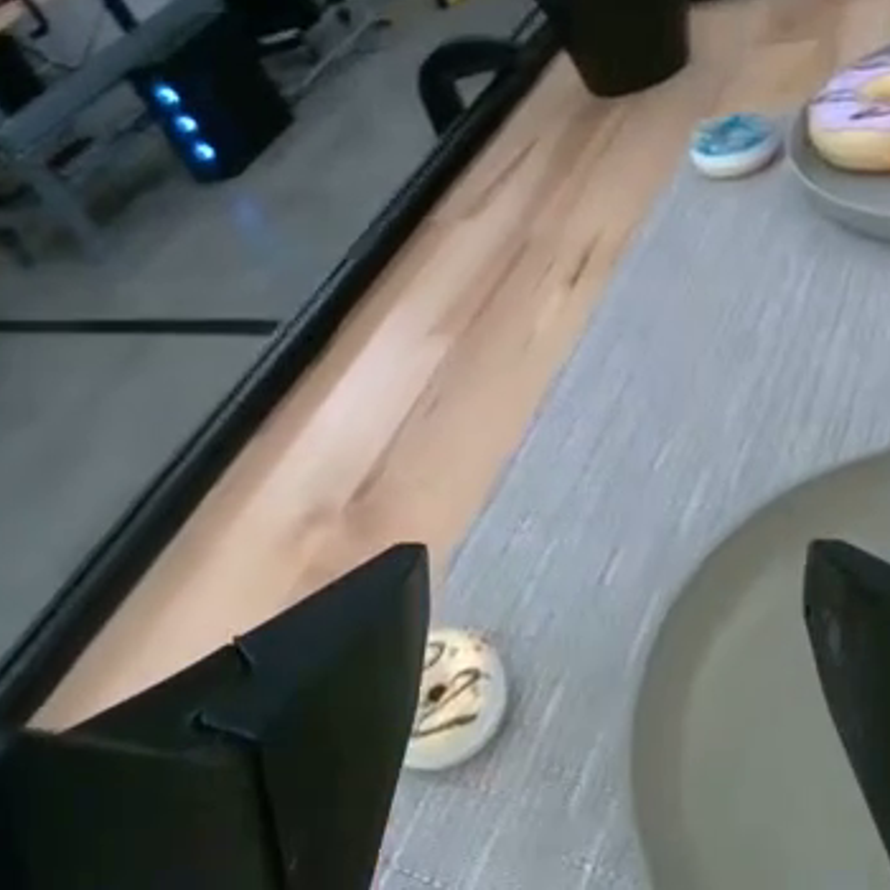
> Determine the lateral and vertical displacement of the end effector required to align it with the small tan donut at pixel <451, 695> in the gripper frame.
4.3 cm to the left, then 11.8 cm down
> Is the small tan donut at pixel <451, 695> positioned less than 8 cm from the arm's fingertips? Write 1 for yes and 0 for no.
0
